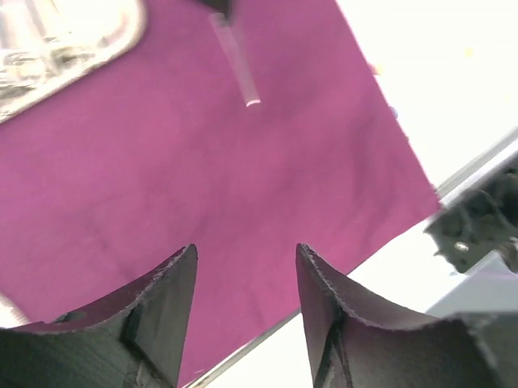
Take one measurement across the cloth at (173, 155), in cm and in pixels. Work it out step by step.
True size ≈ 28.5 cm
Edge pixels: (109, 64), (286, 315)
Apparent size = √((286 - 109)² + (315 - 64)²) = 307 px
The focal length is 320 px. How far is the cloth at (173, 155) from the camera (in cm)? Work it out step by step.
Distance = focal length · true size / apparent size = 320 · 28.5 / 307 = 29.7 cm
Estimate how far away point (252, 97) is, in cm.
28.9
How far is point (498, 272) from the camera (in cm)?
35.7
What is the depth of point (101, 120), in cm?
27.1
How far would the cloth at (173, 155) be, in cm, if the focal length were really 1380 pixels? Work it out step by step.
Distance = focal length · true size / apparent size = 1380 · 28.5 / 307 = 128.1 cm
